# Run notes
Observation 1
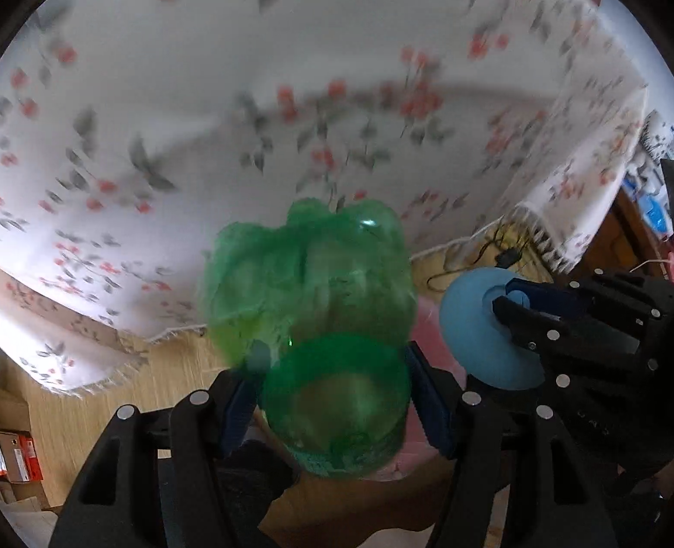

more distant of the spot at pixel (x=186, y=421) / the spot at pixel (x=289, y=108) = the spot at pixel (x=289, y=108)
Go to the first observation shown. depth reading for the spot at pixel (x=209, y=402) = 7 centimetres
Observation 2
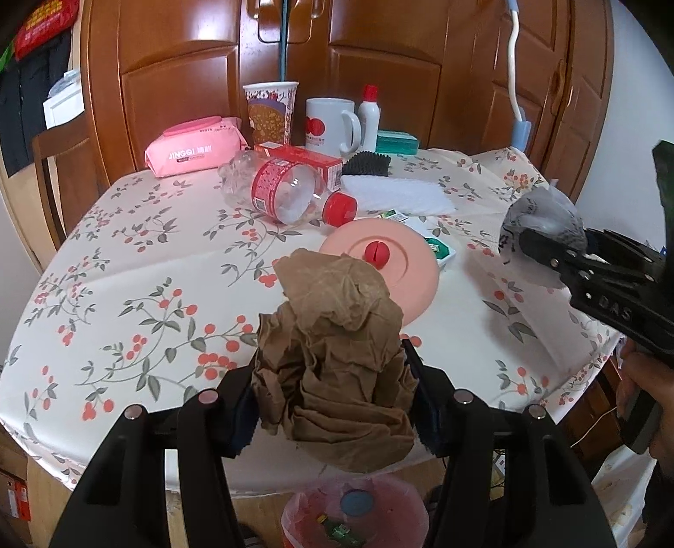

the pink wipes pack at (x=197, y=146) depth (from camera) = 34 centimetres
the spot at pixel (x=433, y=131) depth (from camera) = 50 centimetres
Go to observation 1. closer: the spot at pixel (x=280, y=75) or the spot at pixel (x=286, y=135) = the spot at pixel (x=280, y=75)
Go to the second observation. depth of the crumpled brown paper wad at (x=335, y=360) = 8 centimetres
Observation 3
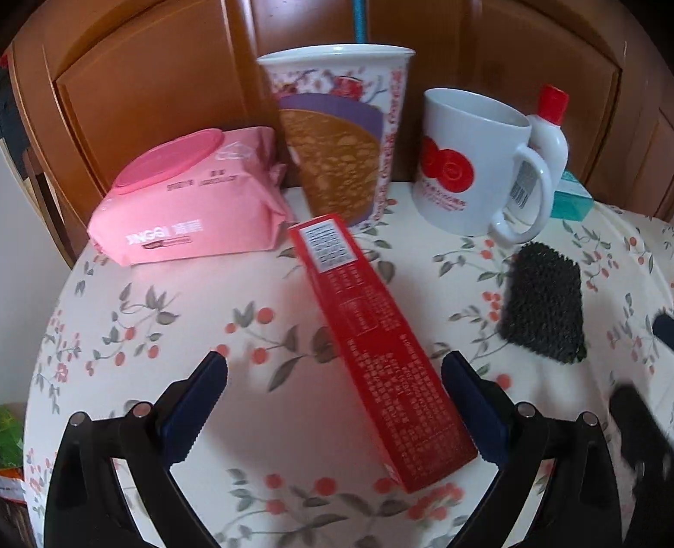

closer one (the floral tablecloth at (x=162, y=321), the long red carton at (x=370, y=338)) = the long red carton
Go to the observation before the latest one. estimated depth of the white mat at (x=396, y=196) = 29 centimetres
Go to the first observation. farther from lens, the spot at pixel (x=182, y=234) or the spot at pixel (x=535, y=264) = the spot at pixel (x=535, y=264)
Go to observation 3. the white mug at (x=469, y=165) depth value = 15 centimetres
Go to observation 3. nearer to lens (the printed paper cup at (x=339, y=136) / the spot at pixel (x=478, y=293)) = the printed paper cup at (x=339, y=136)
